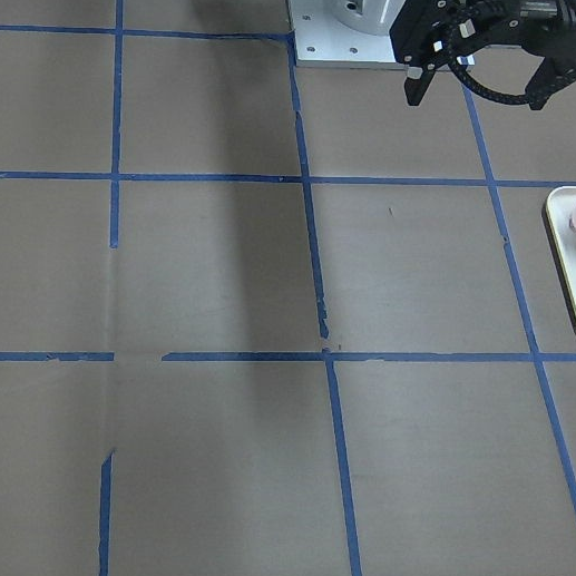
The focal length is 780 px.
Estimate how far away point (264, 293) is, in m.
0.901
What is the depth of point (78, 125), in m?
1.005
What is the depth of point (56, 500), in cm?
77.2
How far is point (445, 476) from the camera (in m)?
0.805
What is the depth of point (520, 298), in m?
0.908
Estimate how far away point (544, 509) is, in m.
0.794
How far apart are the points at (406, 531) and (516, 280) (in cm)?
33.6
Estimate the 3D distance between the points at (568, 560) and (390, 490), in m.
0.181
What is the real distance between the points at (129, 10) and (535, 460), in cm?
77.4
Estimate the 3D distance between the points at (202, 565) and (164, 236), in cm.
36.8
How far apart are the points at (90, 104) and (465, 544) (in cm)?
67.7
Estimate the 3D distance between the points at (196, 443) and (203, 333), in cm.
12.5
